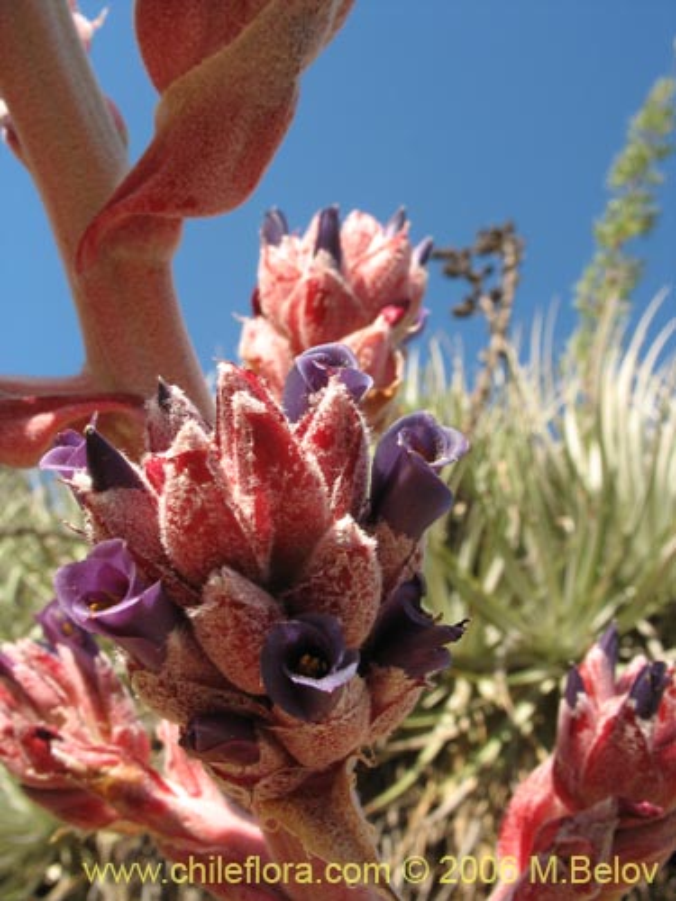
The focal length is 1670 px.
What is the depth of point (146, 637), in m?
0.311
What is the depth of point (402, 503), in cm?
33.2
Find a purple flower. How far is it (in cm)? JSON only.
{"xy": [118, 602], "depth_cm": 32.0}
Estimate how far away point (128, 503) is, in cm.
32.0
